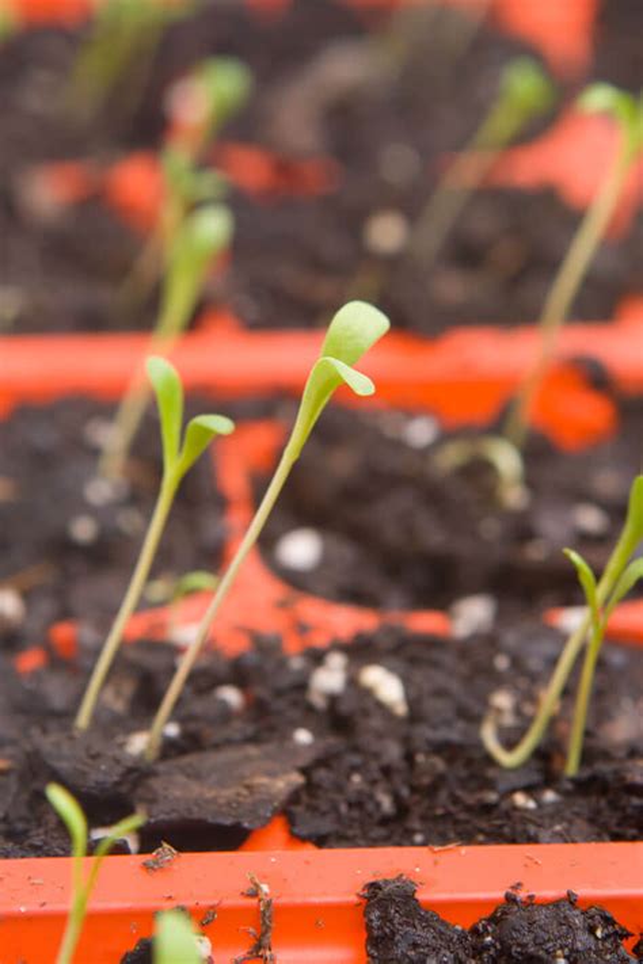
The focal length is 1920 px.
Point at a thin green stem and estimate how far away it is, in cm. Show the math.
Position in the image: (219, 602)
Edges: (145, 754), (292, 450)
Apparent size = sqrt((292 - 145)**2 + (754 - 450)**2) = 338 px
Physical size ~ 2.9 cm
Depth = focal length * physical size / apparent size = 1920 * 2.9 / 338 = 16.5 cm
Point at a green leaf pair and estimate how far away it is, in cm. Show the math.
Position in the image: (338, 365)
Edges: (289, 453), (372, 305)
Apparent size = sqrt((372 - 289)**2 + (453 - 305)**2) = 170 px
Physical size ~ 1.3 cm
Depth = focal length * physical size / apparent size = 1920 * 1.3 / 170 = 14.7 cm
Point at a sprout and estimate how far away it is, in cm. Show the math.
Position in the image: (314, 403)
Edges: (147, 753), (371, 305)
Apparent size = sqrt((371 - 147)**2 + (753 - 305)**2) = 501 px
Physical size ~ 3.8 cm
Depth = focal length * physical size / apparent size = 1920 * 3.8 / 501 = 14.6 cm
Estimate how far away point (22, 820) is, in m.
0.165
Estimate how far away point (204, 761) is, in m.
0.172
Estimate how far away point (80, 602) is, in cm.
20.3
